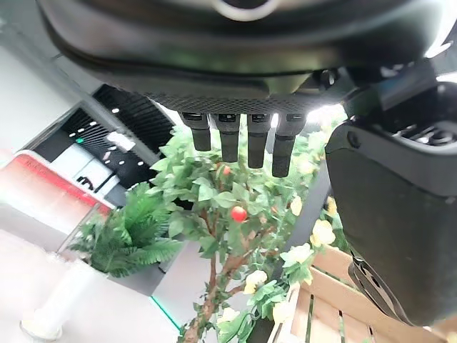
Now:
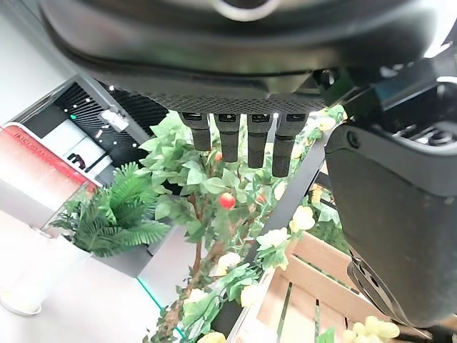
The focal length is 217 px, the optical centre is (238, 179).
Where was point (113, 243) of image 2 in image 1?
[129, 263]
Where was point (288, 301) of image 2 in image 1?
[311, 314]
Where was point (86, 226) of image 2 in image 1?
[101, 247]
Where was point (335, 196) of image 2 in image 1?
on the gripper
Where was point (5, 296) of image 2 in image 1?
[26, 324]
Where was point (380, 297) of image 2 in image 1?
on the gripper
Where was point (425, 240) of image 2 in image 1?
on the gripper
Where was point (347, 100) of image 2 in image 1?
on the gripper
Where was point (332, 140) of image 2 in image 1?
on the gripper
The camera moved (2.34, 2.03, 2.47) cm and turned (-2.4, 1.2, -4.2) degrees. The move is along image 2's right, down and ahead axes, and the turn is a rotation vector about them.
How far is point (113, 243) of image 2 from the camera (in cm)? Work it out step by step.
Same point in image 1: (129, 263)
Lens distortion: small
Without the rotation = (129, 263) rotated by (2.4, -1.2, 4.2) degrees = (119, 245)
Parallax in x = 119 - 113 = 6 px, too small to triangulate
Estimated depth: about 130.4 cm
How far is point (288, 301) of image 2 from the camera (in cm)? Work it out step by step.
Same point in image 1: (311, 314)
Lens distortion: small
Without the rotation = (311, 314) rotated by (2.4, -1.2, 4.2) degrees = (295, 306)
Parallax in x = 295 - 288 = 7 px, too small to triangulate
Estimated depth: about 49.1 cm
